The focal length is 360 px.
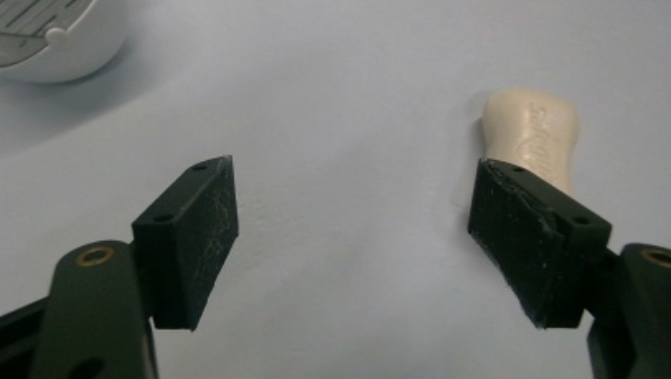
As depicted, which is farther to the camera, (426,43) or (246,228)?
(426,43)

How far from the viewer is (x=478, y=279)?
18.3 cm

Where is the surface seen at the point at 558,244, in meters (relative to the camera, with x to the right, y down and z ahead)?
(0.046, 0.011, 0.073)

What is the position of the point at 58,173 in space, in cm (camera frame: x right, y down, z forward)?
(-14.7, -0.8, 18.6)

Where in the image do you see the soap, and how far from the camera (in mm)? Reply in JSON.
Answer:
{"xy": [533, 135], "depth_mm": 179}

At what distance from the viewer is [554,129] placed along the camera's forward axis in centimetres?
18.1

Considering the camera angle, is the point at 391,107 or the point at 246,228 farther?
the point at 391,107

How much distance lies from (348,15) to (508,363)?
0.223m

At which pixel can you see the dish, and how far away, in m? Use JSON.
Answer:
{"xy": [48, 33], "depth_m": 0.158}

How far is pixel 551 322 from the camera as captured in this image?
7.8 cm

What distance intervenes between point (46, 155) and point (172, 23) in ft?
0.353

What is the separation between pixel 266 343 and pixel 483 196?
0.120 metres

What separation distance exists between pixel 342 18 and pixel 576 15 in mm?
169

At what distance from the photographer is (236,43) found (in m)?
0.224

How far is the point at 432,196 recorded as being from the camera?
0.646ft

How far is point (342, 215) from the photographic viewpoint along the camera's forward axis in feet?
0.621

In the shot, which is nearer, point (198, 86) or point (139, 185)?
point (139, 185)

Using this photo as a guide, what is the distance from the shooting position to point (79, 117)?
19.8 cm

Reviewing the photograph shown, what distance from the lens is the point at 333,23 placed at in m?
0.235
